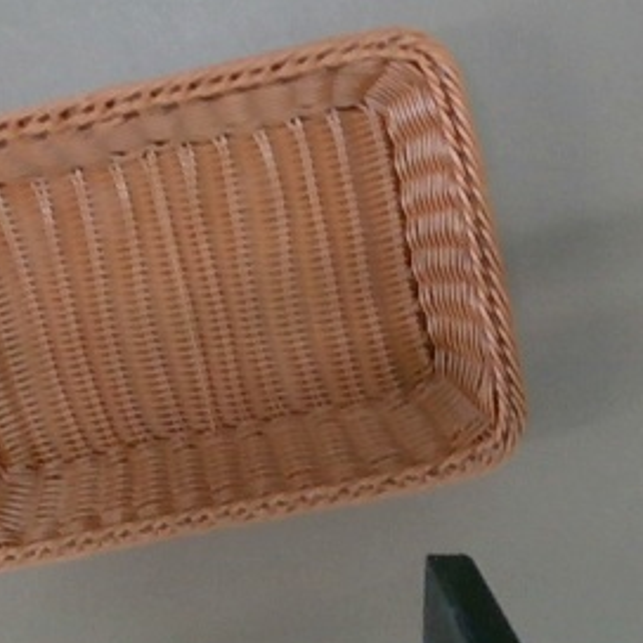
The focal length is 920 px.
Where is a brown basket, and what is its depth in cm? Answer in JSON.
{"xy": [195, 301], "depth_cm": 54.1}
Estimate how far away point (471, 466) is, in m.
0.493
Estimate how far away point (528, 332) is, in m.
0.546
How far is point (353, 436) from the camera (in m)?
0.524
